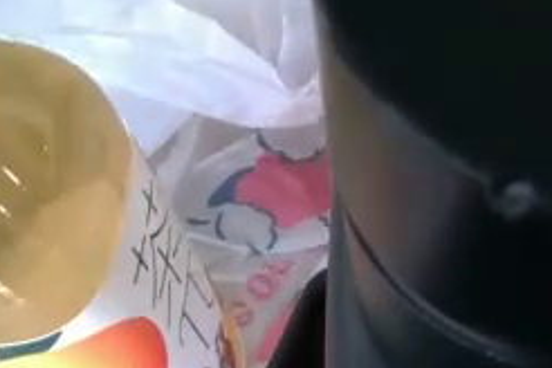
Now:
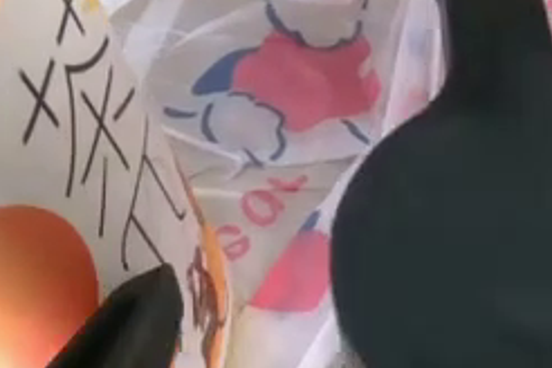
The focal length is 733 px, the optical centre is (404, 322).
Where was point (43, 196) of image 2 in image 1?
[143, 309]
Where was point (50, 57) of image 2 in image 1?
[143, 234]
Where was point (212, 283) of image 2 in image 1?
[230, 346]
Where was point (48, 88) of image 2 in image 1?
[143, 251]
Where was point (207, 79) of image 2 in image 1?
[217, 195]
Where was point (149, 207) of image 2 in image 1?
[192, 304]
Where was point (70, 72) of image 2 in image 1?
[152, 238]
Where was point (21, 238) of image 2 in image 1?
[133, 334]
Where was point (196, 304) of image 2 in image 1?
[221, 362]
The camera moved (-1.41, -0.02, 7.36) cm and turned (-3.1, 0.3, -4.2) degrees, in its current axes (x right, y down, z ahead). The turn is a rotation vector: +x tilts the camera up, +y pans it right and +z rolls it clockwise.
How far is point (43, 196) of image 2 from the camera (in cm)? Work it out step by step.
In image 1: (143, 309)
Lens distortion: small
With the camera's turn undone = (143, 309) rotated by (3.1, -0.3, 4.2) degrees = (141, 250)
Shift in x = 141 - 43 = 98 px
Pixels from centre = 141 - 404 = -263 px
Depth = (focal length * move right - pixels from centre * move ahead) / shift = (733 * (-1.41) - (-263) * 7.36) / 98 = (-1033.53 - (-1935.68)) / 98 = 902.15 / 98 = 9.2 cm
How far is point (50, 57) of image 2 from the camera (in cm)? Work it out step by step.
In image 1: (143, 234)
Lens distortion: small
With the camera's turn undone = (143, 234) rotated by (3.1, -0.3, 4.2) degrees = (145, 174)
Shift in y = 174 - 57 = 117 px
Pixels from centre = 174 - 322 = -148 px
Depth = (focal length * move down - pixels from centre * move ahead) / shift = (733 * (-0.02) - (-148) * 7.36) / 117 = (-14.66 - (-1089.28)) / 117 = 1074.62 / 117 = 9.2 cm
